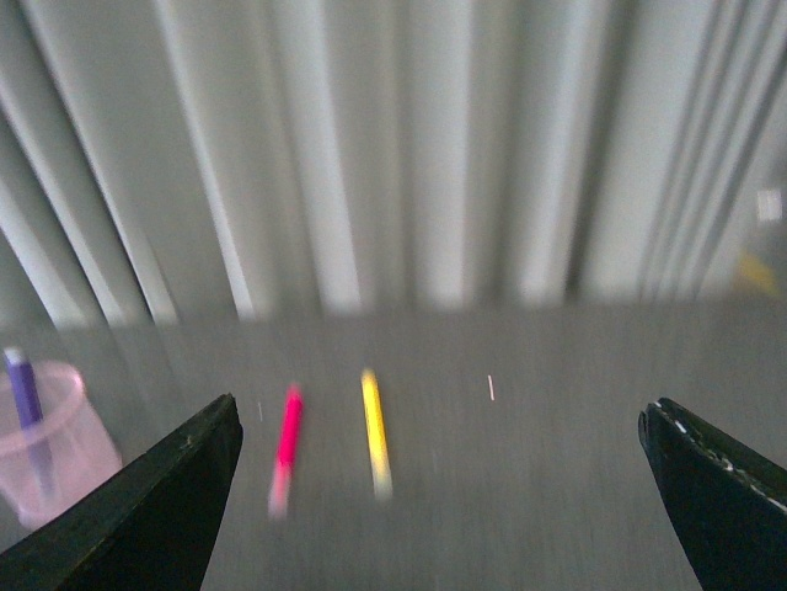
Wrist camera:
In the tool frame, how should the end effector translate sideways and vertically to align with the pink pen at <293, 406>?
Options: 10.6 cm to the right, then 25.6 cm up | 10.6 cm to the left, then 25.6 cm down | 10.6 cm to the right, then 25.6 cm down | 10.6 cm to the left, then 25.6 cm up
10.6 cm to the left, then 25.6 cm down
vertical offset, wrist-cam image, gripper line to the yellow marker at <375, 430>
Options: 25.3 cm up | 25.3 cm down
25.3 cm down
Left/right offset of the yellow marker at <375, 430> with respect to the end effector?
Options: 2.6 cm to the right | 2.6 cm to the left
2.6 cm to the left
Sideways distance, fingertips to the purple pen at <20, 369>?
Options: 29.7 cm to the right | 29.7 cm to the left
29.7 cm to the left
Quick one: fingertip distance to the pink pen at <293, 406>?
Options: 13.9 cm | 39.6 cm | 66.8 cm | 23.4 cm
39.6 cm
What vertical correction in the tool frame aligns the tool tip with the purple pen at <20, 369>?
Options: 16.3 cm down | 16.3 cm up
16.3 cm down
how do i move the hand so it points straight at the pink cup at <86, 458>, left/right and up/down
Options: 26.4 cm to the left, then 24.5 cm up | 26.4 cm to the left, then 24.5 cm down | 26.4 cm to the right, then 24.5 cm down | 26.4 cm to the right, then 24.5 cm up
26.4 cm to the left, then 24.5 cm down
